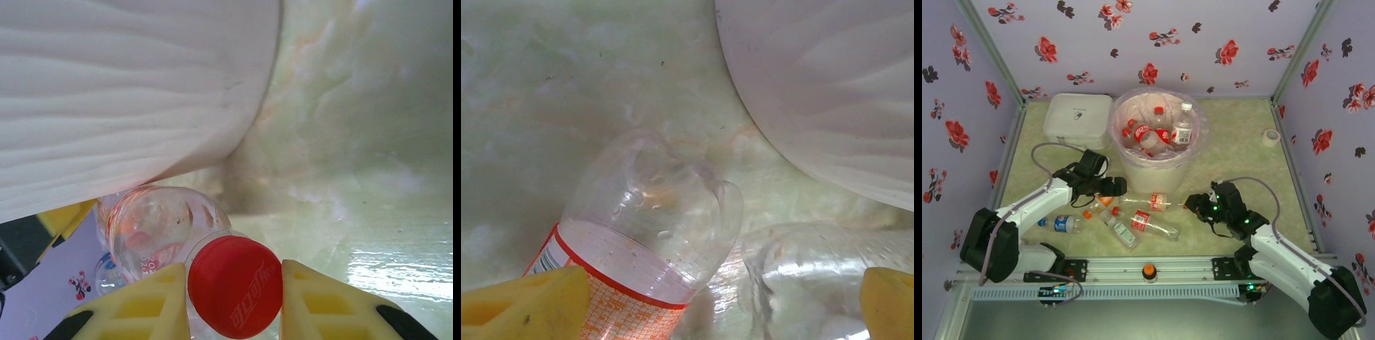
[INFO] left-right and up-down from the gripper's centerline to the red-and-white label seen at (635, 318): Left by 1.1 in; down by 0.7 in.
